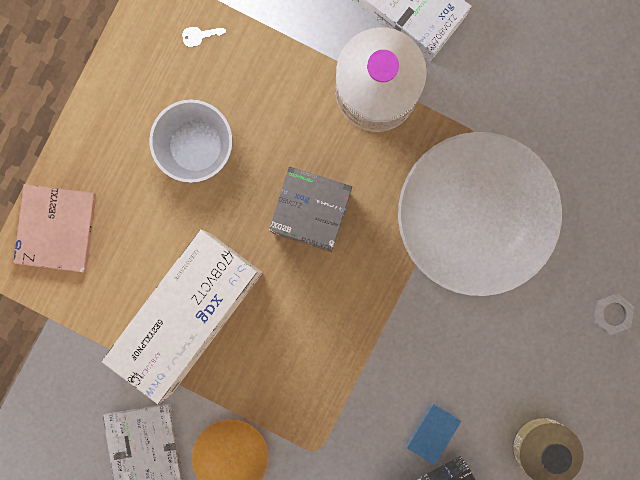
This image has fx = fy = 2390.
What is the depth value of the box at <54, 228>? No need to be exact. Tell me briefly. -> I'd estimate 2.5 m.
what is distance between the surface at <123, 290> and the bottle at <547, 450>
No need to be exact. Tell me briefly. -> Roughly 0.5 m in a straight line.
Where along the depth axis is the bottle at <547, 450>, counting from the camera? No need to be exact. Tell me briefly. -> 2.4 m from the camera.
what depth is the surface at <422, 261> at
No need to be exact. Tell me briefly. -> About 2.5 m from the camera.
